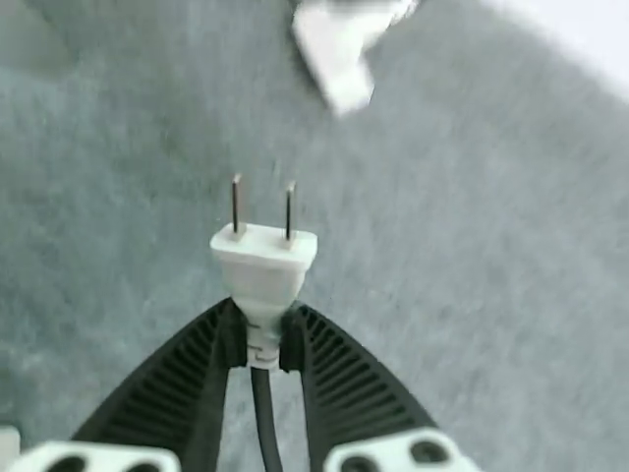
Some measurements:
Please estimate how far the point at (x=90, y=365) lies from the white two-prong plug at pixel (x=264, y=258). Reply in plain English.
Roughly 4.8 inches in a straight line.
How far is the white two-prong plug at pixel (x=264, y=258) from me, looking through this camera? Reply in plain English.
Its depth is about 4.3 inches.
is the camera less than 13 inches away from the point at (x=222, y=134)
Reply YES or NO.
YES
